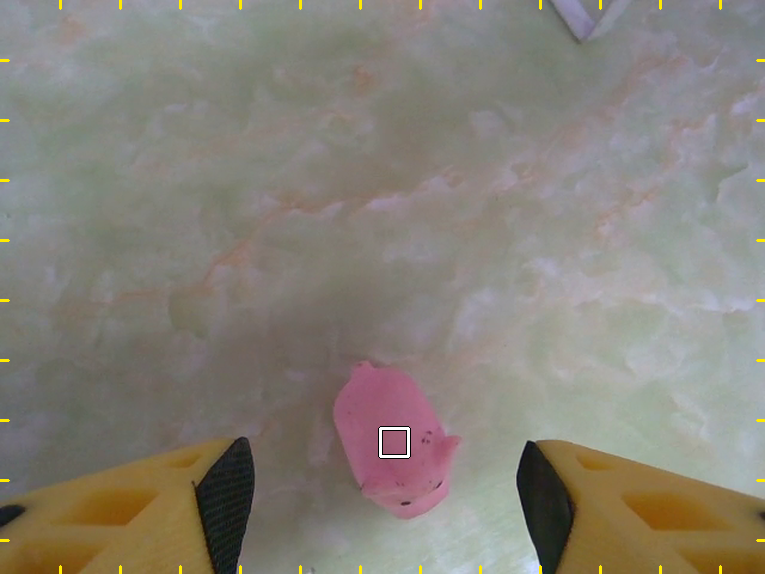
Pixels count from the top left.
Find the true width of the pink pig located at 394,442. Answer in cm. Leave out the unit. 3.0
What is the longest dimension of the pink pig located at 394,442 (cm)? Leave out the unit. 4.5
